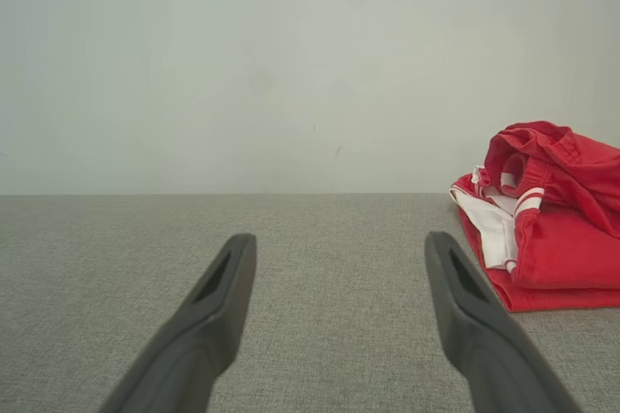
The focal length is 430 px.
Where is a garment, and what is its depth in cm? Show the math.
Pixel: (606, 228)
Edge pixels: (616, 147), (619, 306)
Size in pixels = sqrt((619 - 616)^2 + (306 - 147)^2) = 159 px
Physical size: about 9.6 cm
Distance from the camera = focal length * physical size / size in pixels = 430 * 9.6 / 159 = 26.0 cm
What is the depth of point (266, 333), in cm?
21.6
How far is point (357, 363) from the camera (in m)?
0.203
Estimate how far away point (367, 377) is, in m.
0.198
